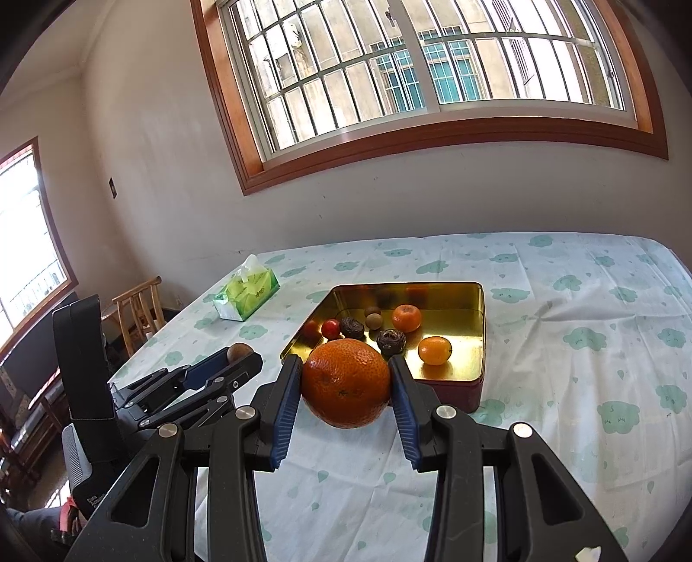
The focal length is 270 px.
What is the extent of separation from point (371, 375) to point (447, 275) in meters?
0.415

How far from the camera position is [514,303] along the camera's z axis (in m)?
0.346

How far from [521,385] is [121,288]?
321.8cm

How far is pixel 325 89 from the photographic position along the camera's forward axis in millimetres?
814

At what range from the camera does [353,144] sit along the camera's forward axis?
2.276ft

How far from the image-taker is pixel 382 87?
731mm

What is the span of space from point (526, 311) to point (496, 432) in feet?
1.070

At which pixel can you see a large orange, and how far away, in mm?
(346,387), 97 mm

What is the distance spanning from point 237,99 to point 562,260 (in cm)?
120.8

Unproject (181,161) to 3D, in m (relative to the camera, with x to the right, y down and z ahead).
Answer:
(-0.841, -0.685, 1.052)

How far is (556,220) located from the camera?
53.8 centimetres

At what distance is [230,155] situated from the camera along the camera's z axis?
89.4 centimetres

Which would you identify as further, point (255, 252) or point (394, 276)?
point (255, 252)

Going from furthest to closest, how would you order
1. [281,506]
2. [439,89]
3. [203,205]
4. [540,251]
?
[203,205] > [439,89] > [540,251] > [281,506]

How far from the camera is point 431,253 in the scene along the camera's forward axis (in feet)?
1.836

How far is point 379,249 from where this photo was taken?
65.6cm

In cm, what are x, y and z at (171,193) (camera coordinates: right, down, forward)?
(-100.2, -58.1, 122.3)

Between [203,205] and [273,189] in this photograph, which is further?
[203,205]
